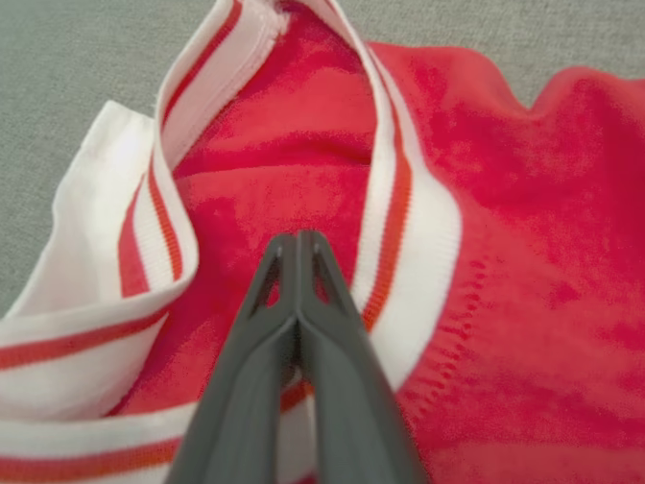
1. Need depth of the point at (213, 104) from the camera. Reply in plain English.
The depth is 0.164 m.
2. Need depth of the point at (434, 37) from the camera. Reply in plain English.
Close to 0.162 m.
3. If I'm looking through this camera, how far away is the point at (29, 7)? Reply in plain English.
Estimated at 0.293 m.
